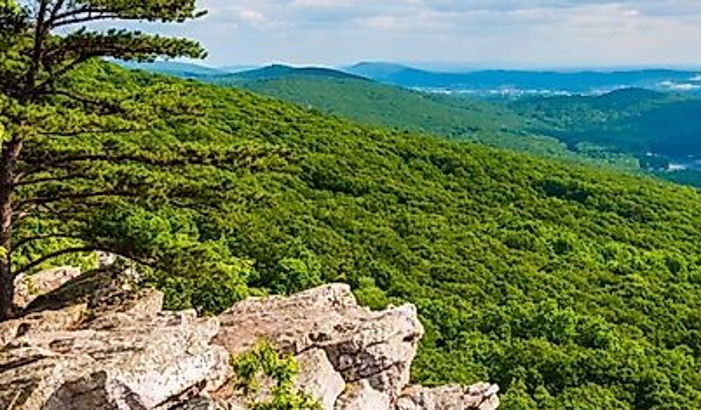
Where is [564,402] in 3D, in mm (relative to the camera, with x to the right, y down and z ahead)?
(9485, 8763, 36039)

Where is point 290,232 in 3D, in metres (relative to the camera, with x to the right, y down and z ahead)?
(-3.24, 1.59, 47.55)

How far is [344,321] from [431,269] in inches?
1090

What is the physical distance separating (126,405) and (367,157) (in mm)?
53187

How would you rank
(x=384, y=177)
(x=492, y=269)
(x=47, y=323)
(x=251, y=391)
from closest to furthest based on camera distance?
(x=251, y=391), (x=47, y=323), (x=492, y=269), (x=384, y=177)

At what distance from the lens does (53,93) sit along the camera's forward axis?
1998cm

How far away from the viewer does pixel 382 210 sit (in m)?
56.2

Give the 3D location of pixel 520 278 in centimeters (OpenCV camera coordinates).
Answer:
(1027, 443, 4939)

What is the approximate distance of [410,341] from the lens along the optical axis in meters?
20.5

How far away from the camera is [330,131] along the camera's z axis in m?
73.1

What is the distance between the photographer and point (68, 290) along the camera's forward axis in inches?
864

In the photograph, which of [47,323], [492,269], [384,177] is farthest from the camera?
[384,177]

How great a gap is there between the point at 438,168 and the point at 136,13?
53.0 m

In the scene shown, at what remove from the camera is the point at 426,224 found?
54852 millimetres

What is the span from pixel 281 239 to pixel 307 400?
1154 inches

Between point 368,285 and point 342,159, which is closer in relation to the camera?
point 368,285

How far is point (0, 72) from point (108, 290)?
5603 mm

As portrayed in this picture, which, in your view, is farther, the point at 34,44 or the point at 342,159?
the point at 342,159

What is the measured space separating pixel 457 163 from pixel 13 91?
5528cm

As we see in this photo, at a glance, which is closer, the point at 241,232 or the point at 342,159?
the point at 241,232

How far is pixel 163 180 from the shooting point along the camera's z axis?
805 inches

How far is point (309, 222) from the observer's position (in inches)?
1954

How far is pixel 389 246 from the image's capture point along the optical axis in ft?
159
